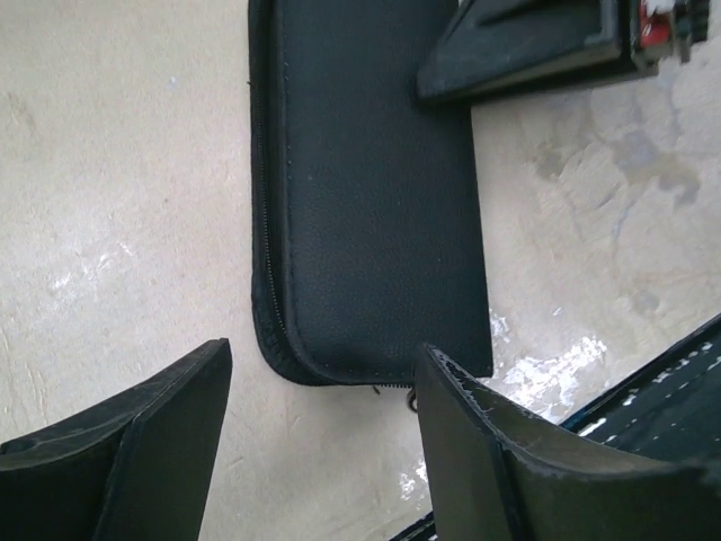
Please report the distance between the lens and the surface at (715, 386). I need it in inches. Roughly 8.9 in.
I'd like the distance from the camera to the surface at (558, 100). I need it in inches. Roughly 9.9 in.
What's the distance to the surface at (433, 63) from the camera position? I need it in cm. Roughly 20.7 cm.
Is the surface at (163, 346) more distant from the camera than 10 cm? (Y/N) Y.
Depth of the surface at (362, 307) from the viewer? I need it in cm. Roughly 19.6 cm.
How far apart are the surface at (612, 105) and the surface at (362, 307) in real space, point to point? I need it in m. Roughly 0.173 m.
